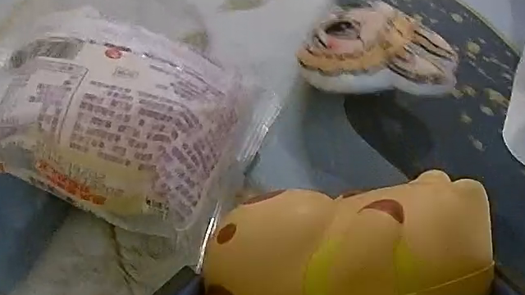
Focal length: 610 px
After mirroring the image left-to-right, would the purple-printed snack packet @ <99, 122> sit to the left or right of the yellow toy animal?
right
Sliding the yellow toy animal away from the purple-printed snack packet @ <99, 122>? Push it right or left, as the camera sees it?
right
